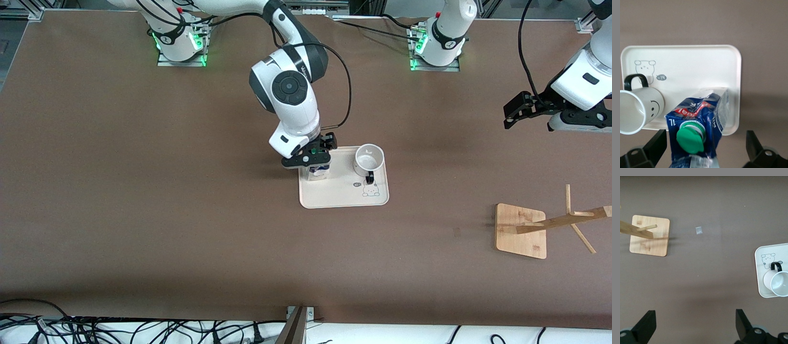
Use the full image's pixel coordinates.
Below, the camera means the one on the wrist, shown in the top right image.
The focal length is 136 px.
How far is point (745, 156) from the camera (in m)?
0.349
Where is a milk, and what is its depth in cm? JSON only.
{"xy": [698, 119], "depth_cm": 14.7}
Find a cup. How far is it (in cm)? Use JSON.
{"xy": [636, 109], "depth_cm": 35.0}
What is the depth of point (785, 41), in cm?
30.3
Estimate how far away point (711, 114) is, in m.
0.151
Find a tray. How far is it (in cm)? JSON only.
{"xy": [691, 59], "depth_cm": 33.3}
